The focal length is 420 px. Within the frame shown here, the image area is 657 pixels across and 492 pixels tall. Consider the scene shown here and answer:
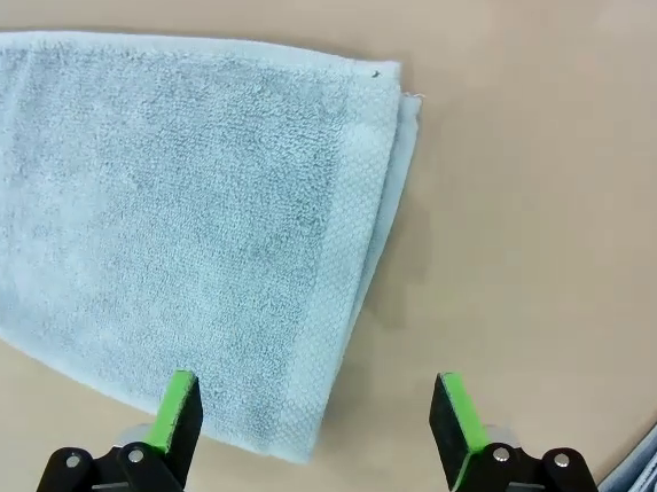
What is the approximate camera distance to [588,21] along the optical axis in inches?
5.07

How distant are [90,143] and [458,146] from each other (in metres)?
0.15

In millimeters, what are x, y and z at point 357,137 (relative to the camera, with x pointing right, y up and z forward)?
(11, 40, 150)

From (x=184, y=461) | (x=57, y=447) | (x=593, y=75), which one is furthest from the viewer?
(x=57, y=447)

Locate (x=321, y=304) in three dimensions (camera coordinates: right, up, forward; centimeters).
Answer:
(-0.3, -2.4, 16.9)

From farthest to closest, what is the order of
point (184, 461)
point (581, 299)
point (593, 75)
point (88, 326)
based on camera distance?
point (88, 326) → point (581, 299) → point (593, 75) → point (184, 461)

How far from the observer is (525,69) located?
5.43 inches

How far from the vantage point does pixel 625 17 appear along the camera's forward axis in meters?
0.12

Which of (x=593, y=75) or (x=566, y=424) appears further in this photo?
(x=566, y=424)

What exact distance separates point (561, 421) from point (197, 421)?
174mm

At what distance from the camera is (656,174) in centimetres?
14.1

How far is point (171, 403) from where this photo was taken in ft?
0.39

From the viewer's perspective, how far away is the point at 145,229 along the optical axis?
0.17m

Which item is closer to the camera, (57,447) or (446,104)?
(446,104)

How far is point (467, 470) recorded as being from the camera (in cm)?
9.4

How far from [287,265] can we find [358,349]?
0.155ft

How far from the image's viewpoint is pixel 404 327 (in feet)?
0.56

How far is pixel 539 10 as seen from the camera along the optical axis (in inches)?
5.15

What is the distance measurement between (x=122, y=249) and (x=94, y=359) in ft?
0.22

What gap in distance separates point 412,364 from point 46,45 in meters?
0.23

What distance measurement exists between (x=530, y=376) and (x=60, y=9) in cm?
28.2

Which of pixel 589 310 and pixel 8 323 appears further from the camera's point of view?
pixel 8 323

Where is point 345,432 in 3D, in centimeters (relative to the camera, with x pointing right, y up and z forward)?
(0.9, -9.0, 18.7)
